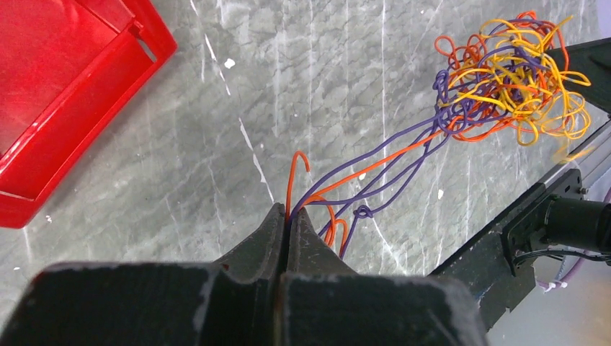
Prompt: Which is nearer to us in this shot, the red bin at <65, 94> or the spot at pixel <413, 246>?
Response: red bin at <65, 94>

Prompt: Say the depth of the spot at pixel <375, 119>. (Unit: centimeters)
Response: 27.9

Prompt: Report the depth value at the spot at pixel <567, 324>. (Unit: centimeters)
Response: 48.3

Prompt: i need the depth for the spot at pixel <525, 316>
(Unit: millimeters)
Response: 420

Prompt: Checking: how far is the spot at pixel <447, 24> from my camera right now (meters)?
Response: 0.316

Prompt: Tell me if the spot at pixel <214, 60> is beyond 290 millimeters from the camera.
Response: Nope

